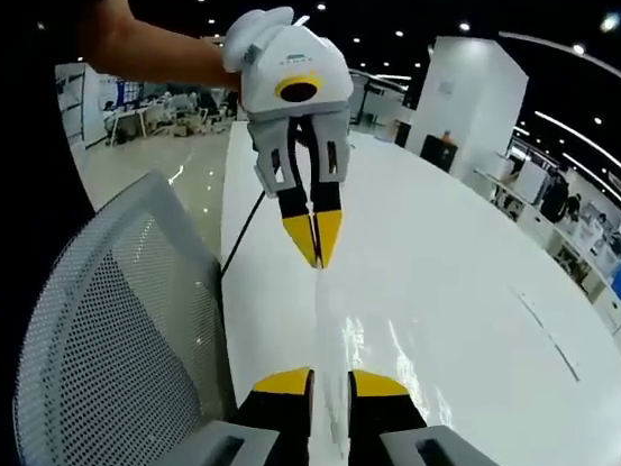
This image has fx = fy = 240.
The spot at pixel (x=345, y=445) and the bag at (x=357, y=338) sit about 132 mm from each other.
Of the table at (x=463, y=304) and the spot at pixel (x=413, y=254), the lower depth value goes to the table at (x=463, y=304).
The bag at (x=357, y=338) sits 261 mm from the camera.
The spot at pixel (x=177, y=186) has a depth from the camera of 2307 mm.
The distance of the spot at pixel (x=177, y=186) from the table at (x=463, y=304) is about 2705 mm.
